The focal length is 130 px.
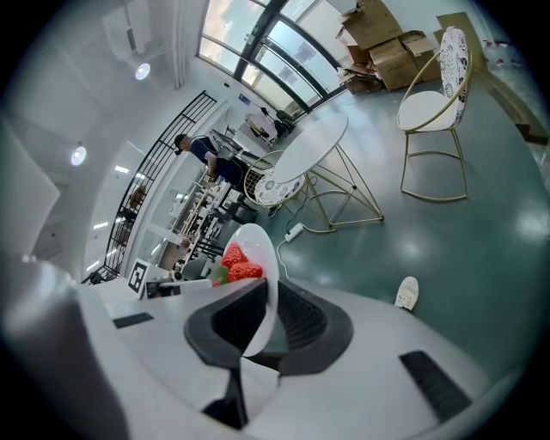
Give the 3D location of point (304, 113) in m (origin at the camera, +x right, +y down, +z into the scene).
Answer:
(0.982, -3.409, 3.503)

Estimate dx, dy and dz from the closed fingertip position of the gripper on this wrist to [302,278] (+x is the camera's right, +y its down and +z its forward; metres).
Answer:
(0.237, 0.451, 0.906)

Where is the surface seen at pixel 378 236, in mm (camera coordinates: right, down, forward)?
(669, 123, 700)

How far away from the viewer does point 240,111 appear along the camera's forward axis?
13.161ft

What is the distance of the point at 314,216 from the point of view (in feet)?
4.103

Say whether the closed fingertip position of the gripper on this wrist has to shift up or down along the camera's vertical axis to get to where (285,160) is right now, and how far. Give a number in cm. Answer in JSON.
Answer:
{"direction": "up", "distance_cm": 39.5}

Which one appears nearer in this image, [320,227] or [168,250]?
[320,227]

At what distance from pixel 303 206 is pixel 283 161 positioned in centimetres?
80.0

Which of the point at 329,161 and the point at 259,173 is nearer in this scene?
the point at 259,173

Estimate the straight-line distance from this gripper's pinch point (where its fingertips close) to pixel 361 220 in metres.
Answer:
0.983

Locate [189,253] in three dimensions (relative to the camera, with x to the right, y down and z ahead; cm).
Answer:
(-166.1, 71.1, 223.0)

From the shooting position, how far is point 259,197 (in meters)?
1.020

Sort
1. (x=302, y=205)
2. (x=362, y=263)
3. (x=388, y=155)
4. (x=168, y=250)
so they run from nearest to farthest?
(x=362, y=263) < (x=388, y=155) < (x=302, y=205) < (x=168, y=250)

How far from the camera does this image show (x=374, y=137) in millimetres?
1058

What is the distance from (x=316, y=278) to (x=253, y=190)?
2.890 ft

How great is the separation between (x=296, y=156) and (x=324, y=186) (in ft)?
2.749

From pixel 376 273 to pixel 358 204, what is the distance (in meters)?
0.537

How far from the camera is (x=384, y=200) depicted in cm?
76.3

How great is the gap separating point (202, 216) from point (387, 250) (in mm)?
4983

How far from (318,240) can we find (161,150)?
5.435m

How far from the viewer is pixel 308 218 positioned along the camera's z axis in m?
1.308

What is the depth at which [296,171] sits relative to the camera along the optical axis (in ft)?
1.764

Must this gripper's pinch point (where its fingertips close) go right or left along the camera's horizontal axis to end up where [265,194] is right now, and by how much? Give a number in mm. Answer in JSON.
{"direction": "left", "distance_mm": 61}

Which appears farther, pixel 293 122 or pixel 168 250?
pixel 168 250

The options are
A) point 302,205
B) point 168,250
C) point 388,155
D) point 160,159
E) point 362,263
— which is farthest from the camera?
point 168,250

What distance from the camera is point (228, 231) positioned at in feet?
12.124

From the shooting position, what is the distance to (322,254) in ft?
3.199
